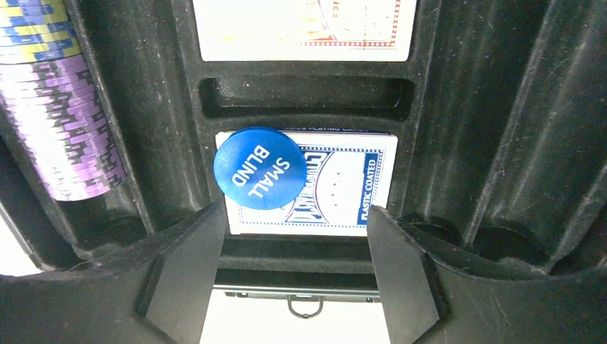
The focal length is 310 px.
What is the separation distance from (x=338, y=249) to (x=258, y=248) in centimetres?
4.9

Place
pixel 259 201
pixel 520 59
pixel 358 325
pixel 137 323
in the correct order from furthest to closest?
pixel 358 325 > pixel 259 201 > pixel 520 59 > pixel 137 323

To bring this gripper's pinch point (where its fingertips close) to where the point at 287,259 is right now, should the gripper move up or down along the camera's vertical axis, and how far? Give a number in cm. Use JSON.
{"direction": "down", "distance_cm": 3.4}

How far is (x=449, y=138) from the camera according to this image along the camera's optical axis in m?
0.171

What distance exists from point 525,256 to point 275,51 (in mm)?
180

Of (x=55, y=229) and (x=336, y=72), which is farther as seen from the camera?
(x=55, y=229)

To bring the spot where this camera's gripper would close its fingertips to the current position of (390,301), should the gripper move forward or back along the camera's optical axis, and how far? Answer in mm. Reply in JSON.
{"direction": "back", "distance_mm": 40}

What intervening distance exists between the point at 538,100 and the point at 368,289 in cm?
13.5

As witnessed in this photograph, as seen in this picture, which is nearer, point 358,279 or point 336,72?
point 336,72

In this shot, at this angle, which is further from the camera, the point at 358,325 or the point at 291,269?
the point at 358,325

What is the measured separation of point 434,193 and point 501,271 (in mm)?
127

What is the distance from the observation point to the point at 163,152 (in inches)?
7.23

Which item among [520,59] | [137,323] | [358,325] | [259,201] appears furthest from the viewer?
[358,325]

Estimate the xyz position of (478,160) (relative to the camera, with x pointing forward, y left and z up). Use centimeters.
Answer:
(16.5, -9.5, 0.6)

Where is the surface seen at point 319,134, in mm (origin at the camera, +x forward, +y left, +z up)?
(155, -9, 19)

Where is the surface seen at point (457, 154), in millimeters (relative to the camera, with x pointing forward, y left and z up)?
(174, -88, 10)

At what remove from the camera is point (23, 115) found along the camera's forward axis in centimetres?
13.4

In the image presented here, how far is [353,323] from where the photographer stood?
0.278m

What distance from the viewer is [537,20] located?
124mm

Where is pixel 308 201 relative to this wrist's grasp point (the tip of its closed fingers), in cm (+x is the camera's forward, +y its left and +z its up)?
(2.6, -0.7, 0.2)

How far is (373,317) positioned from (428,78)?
0.689ft

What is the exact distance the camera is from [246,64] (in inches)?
5.48

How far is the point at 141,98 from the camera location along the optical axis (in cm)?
16.4

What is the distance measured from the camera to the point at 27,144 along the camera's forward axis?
0.467 feet

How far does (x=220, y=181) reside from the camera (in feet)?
0.542

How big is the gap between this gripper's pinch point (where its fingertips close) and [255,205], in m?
0.033

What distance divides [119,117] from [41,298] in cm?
13.1
